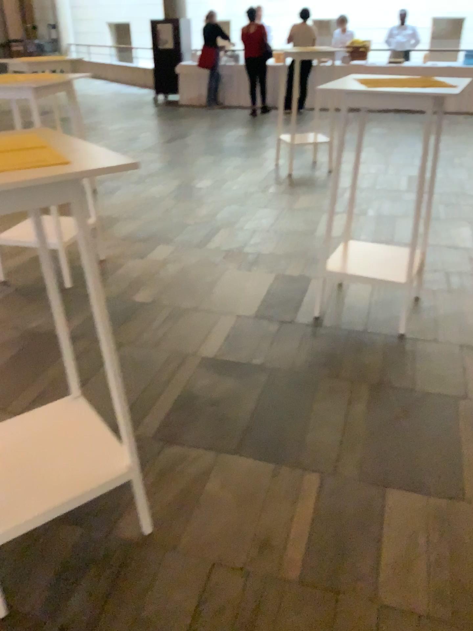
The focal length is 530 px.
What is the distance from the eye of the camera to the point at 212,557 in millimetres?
1642

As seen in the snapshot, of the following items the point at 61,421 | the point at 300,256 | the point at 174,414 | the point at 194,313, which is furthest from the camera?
the point at 300,256

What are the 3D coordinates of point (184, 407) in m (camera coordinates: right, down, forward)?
(-0.23, 0.40, 2.29)

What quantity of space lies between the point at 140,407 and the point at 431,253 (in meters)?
2.37

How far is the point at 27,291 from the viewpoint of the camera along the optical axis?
3.36m

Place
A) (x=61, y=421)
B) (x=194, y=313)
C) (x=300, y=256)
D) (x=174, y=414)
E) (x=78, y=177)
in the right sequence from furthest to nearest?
(x=300, y=256), (x=194, y=313), (x=174, y=414), (x=61, y=421), (x=78, y=177)

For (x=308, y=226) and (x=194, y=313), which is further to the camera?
(x=308, y=226)

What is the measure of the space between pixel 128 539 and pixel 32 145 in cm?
122

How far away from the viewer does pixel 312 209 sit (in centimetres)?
460

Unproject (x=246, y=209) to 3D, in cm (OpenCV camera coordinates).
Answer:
(8, -91, 464)

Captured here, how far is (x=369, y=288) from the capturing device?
10.7 ft

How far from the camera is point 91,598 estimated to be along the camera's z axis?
1.53m

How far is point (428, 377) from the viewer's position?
8.05 ft

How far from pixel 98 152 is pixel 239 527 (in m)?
1.23

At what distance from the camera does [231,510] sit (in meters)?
1.80

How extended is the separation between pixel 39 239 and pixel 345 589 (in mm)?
1420

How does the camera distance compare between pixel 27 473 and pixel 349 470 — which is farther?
pixel 349 470

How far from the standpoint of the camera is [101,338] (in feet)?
4.54

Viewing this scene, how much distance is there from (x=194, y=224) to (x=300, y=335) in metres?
1.88

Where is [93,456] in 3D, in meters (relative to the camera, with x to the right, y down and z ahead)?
(-0.44, 0.44, 1.64)

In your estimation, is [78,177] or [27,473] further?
[27,473]

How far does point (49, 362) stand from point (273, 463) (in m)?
1.26

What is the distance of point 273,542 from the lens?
1688mm
